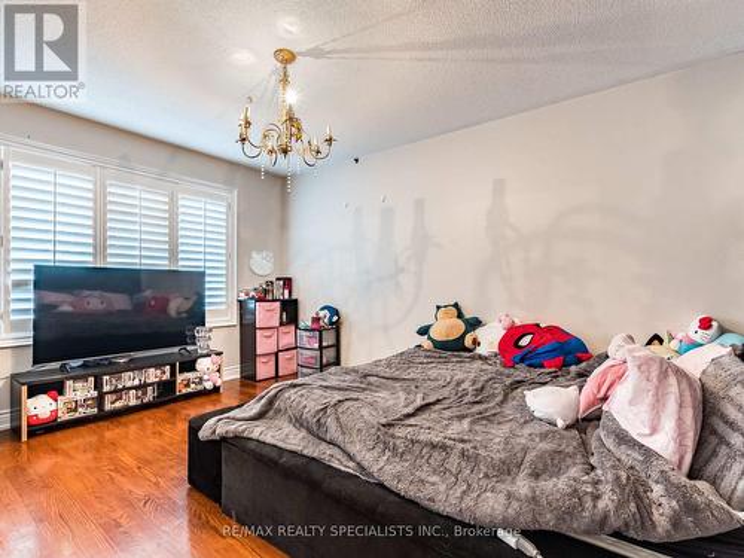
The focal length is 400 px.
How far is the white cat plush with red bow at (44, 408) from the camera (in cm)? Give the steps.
Endpoints: (42, 394), (42, 424)
Physical span ≈ 22.7 cm
Span in the image = 424 - 394 = 30 px
Distance = focal length × physical span / span in the image = 400 × 22.7 / 30 = 302.7 cm
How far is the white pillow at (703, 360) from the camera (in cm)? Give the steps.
Endpoints: (682, 369), (731, 347)
Physical span ≈ 23.0 cm
Span in the image = √((731 - 682)² + (369 - 347)²) = 54 px
Distance = focal length × physical span / span in the image = 400 × 23.0 / 54 = 170.4 cm
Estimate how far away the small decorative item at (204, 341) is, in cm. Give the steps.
Endpoints: (203, 326), (203, 353)
Physical span ≈ 27.7 cm
Span in the image = 353 - 326 = 27 px
Distance = focal length × physical span / span in the image = 400 × 27.7 / 27 = 410.4 cm
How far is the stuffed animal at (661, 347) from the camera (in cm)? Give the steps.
Endpoints: (644, 345), (675, 345)
Physical span ≈ 20.0 cm
Span in the image = 675 - 644 = 31 px
Distance = focal length × physical span / span in the image = 400 × 20.0 / 31 = 258.1 cm
